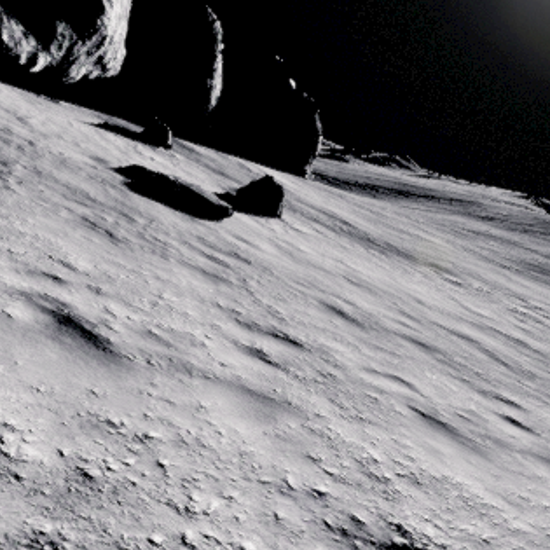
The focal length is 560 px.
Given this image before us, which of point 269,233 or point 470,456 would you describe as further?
point 269,233

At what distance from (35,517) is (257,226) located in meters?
14.0

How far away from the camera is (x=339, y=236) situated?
76.9 ft

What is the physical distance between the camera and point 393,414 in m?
6.41

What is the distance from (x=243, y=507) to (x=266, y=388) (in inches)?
83.3

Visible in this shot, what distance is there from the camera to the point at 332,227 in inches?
1000

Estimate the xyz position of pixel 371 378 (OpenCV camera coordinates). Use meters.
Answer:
(1.34, 1.43, 7.46)

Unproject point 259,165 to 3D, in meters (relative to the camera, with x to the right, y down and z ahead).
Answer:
(-0.64, -6.78, 38.27)

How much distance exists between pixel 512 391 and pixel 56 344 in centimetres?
776

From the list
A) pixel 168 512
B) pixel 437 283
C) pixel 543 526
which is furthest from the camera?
pixel 437 283

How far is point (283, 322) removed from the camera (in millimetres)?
8467

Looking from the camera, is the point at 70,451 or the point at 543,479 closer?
the point at 70,451

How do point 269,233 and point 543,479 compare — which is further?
point 269,233

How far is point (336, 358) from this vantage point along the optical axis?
25.3 ft

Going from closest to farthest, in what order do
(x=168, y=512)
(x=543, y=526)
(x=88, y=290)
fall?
(x=168, y=512) → (x=543, y=526) → (x=88, y=290)

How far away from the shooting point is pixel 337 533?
3.75 meters

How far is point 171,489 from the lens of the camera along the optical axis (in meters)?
3.67

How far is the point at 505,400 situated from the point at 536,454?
209 cm

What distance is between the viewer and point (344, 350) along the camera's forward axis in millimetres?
8296

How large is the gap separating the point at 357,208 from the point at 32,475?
35.5 metres

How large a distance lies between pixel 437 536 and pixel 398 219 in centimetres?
3848

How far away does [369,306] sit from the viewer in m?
12.1

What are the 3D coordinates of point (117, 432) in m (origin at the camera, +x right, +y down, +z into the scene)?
(-1.09, 1.14, 4.12)
